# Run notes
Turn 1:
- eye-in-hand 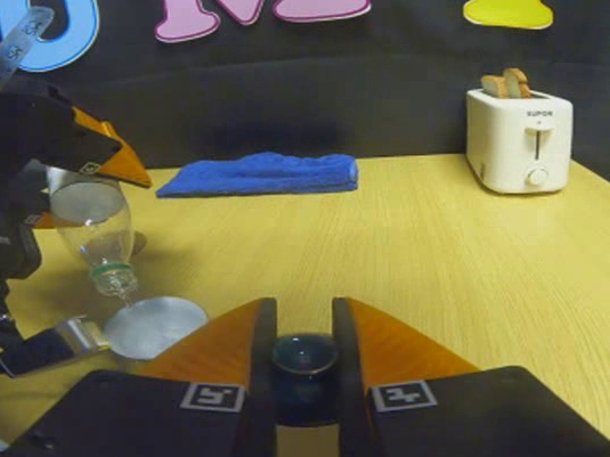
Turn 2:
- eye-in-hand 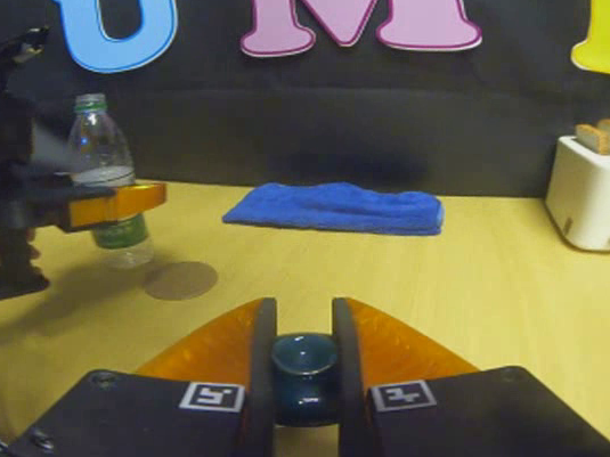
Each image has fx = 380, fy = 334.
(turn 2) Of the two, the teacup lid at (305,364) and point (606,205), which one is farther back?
point (606,205)
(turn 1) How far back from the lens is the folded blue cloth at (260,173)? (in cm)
63.7 centimeters
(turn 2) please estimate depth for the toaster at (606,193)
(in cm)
36.4 centimeters
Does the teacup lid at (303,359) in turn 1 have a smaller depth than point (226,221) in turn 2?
yes
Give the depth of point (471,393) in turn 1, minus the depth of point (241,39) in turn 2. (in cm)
-47.6 centimeters
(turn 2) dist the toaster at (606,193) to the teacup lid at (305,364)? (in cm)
48.3 centimeters
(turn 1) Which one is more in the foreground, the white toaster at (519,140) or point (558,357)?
point (558,357)
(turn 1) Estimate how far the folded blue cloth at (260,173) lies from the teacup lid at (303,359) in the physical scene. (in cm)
55.5 centimeters
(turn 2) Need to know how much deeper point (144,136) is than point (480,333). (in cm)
39.8 centimeters
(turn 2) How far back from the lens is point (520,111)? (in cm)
50.0 centimeters
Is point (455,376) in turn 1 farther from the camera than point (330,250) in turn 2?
no
